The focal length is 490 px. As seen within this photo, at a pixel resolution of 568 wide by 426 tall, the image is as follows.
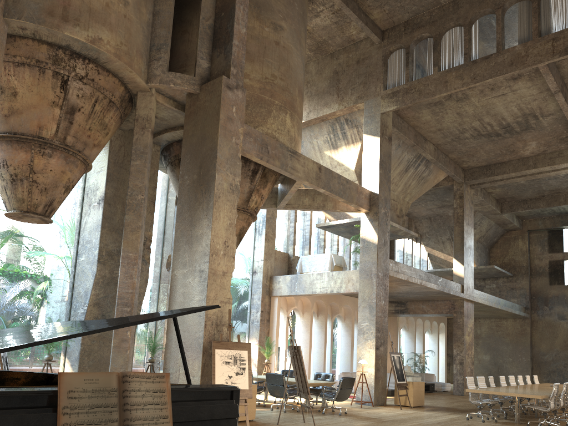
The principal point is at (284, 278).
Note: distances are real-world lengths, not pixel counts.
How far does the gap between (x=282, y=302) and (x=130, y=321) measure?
53.5ft

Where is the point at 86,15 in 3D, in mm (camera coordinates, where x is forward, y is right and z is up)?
(8154, -3299, 4401)

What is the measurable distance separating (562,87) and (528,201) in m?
11.2

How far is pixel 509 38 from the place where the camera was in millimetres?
18601

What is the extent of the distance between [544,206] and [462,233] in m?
6.18

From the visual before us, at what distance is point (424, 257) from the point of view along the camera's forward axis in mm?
27643

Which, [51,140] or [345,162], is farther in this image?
[345,162]

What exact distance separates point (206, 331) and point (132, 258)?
6.84 ft

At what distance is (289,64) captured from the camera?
12231mm

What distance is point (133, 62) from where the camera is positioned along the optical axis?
8.91 meters

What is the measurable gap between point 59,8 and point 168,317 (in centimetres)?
819

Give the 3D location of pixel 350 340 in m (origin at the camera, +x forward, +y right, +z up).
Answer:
(20.78, 2.85, -2.62)

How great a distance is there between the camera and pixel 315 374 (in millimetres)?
13359

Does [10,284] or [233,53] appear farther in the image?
[10,284]

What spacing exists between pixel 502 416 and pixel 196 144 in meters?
10.3

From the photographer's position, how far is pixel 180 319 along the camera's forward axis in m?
8.92

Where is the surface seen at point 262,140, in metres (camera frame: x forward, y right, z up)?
(11.17, -0.50, 3.17)

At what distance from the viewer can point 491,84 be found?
14112 mm

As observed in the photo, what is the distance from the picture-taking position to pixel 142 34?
9.16m

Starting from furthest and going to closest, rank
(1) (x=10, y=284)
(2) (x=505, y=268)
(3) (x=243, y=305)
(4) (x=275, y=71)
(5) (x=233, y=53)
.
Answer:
1. (3) (x=243, y=305)
2. (1) (x=10, y=284)
3. (2) (x=505, y=268)
4. (4) (x=275, y=71)
5. (5) (x=233, y=53)

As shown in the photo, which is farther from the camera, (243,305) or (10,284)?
(243,305)

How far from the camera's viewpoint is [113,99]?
9293 millimetres

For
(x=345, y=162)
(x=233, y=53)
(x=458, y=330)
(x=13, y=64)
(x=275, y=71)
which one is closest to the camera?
(x=13, y=64)
